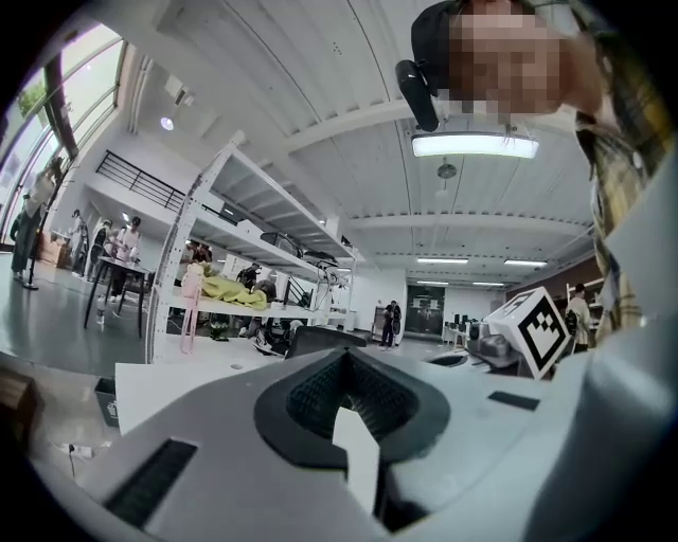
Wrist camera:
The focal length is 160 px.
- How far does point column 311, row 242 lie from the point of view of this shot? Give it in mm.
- about 2064 mm
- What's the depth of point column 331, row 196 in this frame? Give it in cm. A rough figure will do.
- about 258 cm
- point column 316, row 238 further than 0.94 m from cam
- yep
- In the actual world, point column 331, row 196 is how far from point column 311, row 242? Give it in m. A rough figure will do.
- about 1.06 m
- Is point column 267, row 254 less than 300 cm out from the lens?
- yep
